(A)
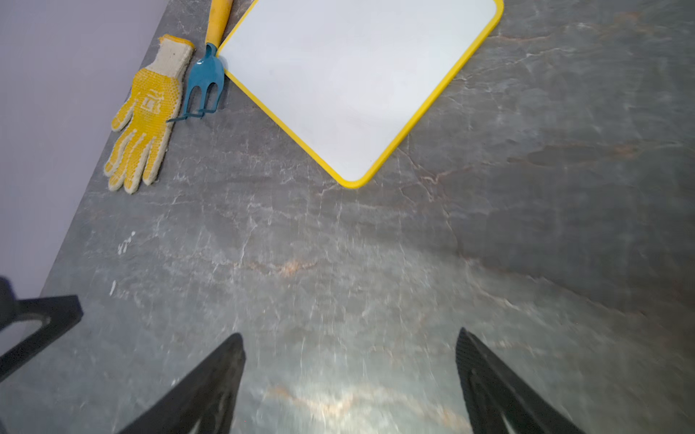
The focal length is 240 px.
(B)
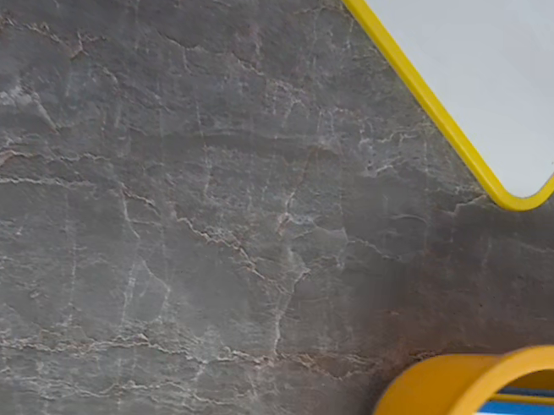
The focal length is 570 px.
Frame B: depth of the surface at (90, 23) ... 23.7 cm
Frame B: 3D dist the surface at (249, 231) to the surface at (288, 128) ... 4.6 cm
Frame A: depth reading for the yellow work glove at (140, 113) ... 36.4 cm
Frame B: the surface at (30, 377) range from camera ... 21.4 cm
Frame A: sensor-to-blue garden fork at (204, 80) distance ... 33.1 cm
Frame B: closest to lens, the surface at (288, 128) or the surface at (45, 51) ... the surface at (45, 51)
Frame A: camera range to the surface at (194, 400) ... 6.9 cm
